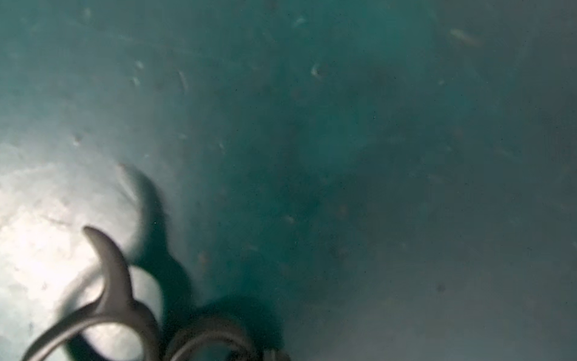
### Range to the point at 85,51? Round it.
~8 cm

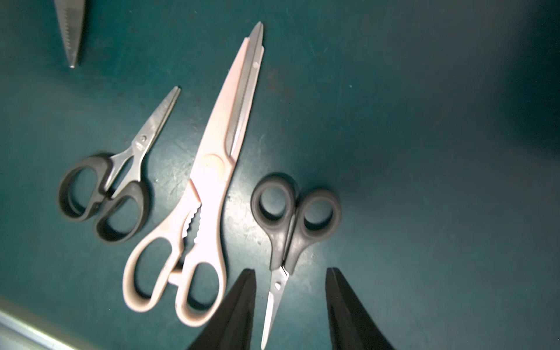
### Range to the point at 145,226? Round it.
~15 cm

